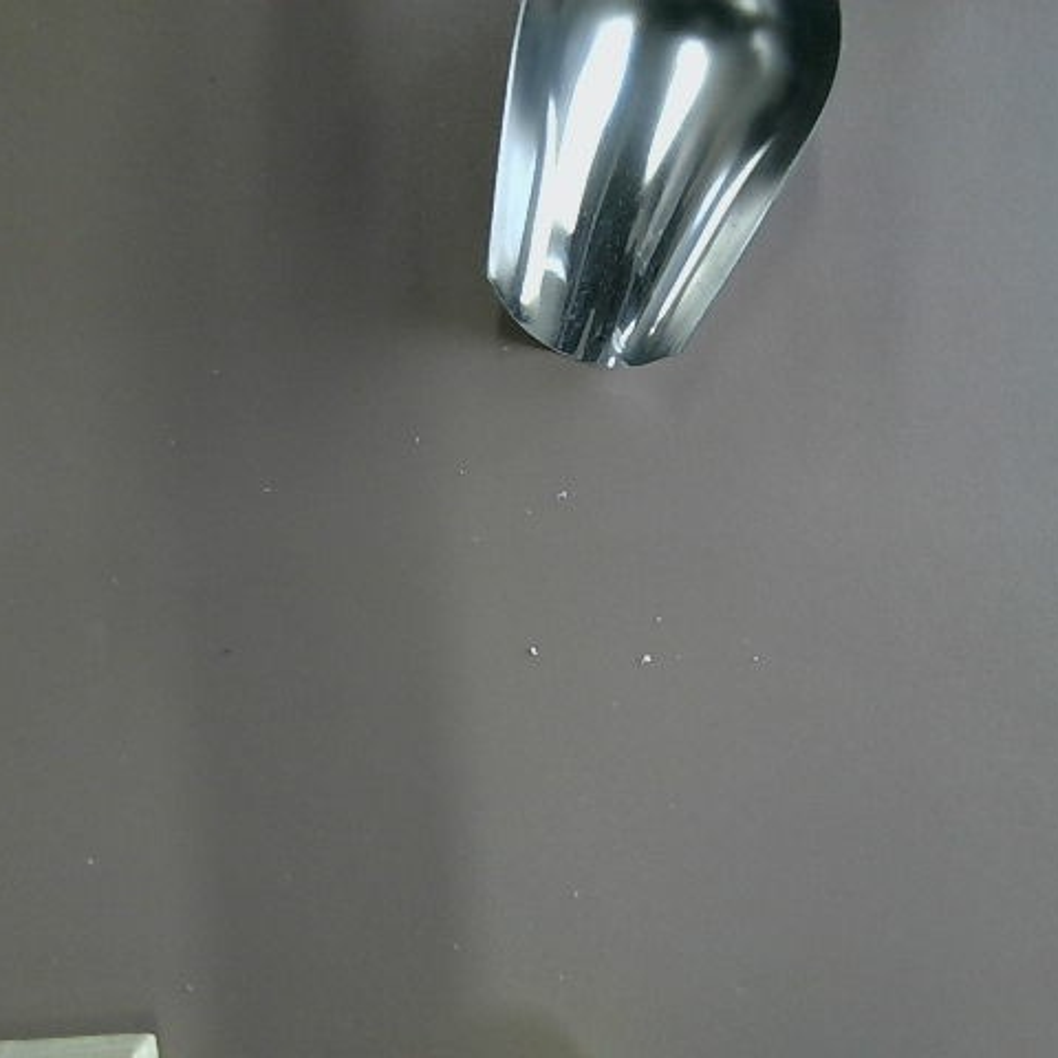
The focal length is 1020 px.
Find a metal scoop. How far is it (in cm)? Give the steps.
Pixel: (660, 115)
Opposite edges: (499, 158), (779, 189)
Span in the image = sqrt((779 - 499)^2 + (189 - 158)^2) = 282 px
Physical span: about 8.6 cm
Distance from the camera = focal length * physical span / span in the image = 1020 * 8.6 / 282 = 31.1 cm
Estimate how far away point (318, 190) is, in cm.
34.1
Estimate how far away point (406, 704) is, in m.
0.353
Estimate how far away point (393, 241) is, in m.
0.343
